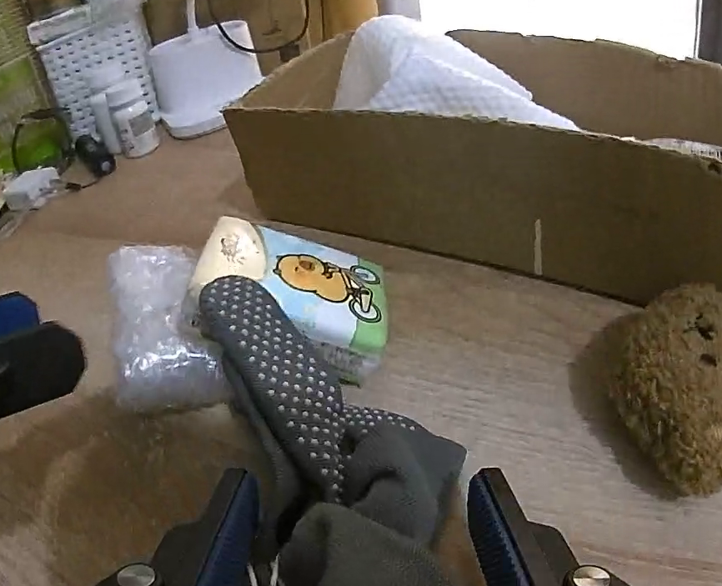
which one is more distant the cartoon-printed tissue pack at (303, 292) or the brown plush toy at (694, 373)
That would be the cartoon-printed tissue pack.
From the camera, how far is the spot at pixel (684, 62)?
202mm, roughly.
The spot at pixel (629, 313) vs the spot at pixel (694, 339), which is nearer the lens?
The spot at pixel (694, 339).
